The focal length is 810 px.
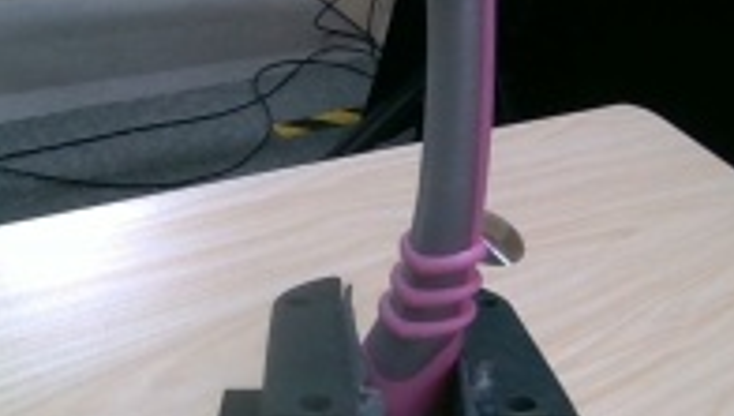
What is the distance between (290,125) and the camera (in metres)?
1.789

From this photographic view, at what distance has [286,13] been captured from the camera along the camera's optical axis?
214.3 centimetres

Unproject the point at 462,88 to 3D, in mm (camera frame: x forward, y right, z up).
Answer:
(78, 9, 11)

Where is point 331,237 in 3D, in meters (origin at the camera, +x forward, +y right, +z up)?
(0.417, -0.019, -0.016)

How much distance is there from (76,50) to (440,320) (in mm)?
1784

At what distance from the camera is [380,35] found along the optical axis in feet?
7.130

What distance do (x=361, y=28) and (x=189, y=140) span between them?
0.760m

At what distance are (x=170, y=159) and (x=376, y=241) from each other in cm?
121.3

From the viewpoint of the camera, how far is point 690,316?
447 mm

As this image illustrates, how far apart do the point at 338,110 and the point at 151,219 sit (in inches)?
60.47

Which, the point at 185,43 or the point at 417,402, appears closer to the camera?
the point at 417,402

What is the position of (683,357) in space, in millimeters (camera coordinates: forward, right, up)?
(417, 160, -76)

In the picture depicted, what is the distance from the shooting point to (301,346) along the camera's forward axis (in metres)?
0.089

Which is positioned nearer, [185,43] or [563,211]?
[563,211]

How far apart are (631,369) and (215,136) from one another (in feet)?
4.497

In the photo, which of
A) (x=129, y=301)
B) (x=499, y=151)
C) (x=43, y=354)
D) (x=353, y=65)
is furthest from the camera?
(x=353, y=65)

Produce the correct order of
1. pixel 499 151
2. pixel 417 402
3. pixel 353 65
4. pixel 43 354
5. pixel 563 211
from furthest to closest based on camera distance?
1. pixel 353 65
2. pixel 499 151
3. pixel 563 211
4. pixel 43 354
5. pixel 417 402

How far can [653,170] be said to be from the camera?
0.569m

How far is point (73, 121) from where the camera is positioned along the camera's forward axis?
1.568 m

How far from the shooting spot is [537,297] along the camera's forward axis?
42.3 cm

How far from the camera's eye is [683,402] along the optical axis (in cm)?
38.9

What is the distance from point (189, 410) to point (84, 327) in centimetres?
5.9
